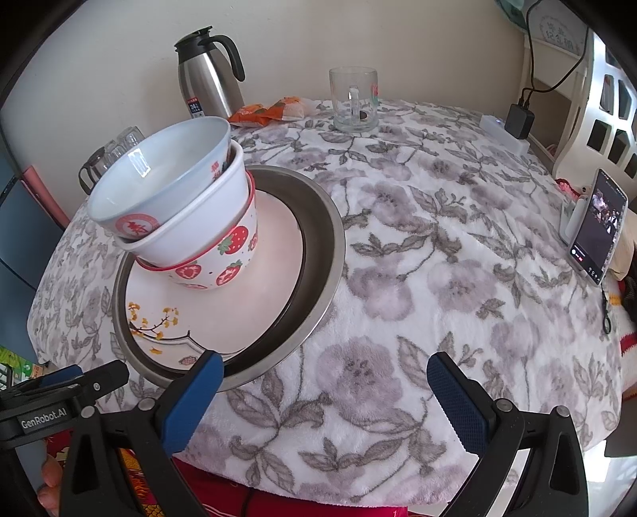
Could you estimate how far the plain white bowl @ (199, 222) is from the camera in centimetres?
12.7 centimeters.
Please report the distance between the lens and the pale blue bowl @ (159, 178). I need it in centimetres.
15.3 centimeters.
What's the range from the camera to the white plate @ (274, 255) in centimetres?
19.5 centimeters.
